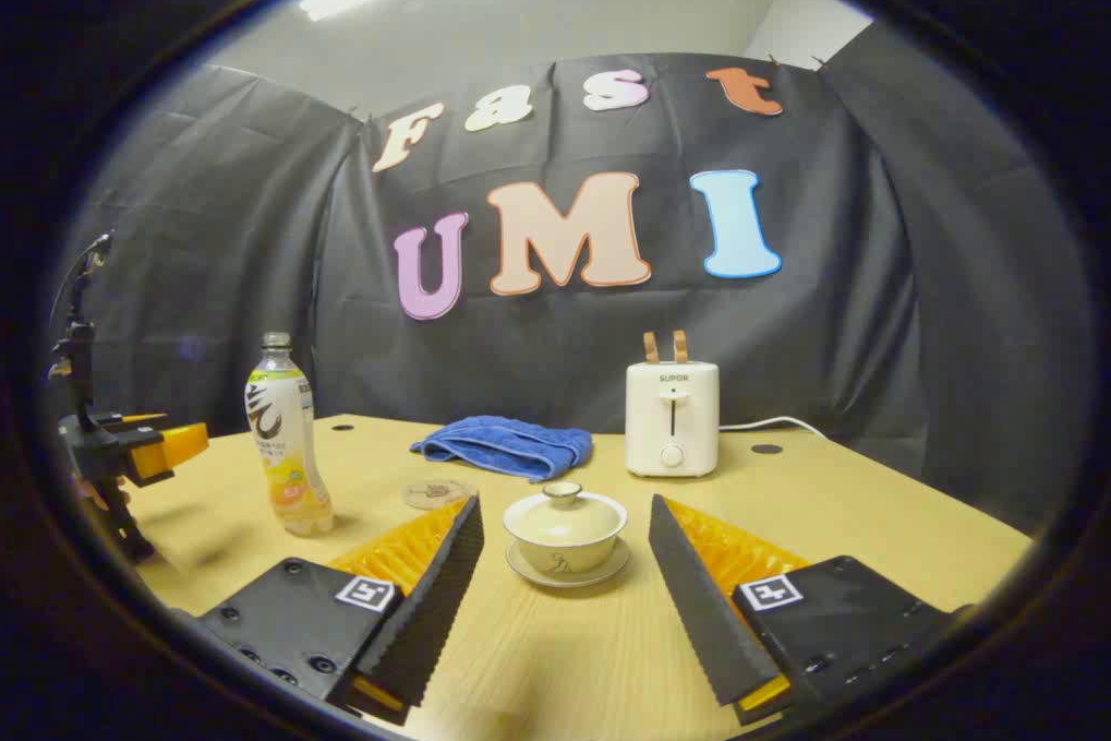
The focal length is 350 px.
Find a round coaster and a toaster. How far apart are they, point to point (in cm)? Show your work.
Round coaster: at (436, 493), depth: about 39.9 cm
Toaster: at (671, 419), depth: about 46.5 cm
Gap in the image plane: about 32.8 cm
Depth gap = 46.5 - 39.9 = 6.6 cm
Total distance = sqrt(gap in the image plane^2 + depth gap^2) = sqrt(32.8^2 + 6.6^2) = 33.5 cm
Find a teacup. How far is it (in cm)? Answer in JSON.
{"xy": [565, 534], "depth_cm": 21.6}
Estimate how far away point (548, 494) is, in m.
0.234
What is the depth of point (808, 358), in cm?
64.1
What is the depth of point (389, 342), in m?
0.974
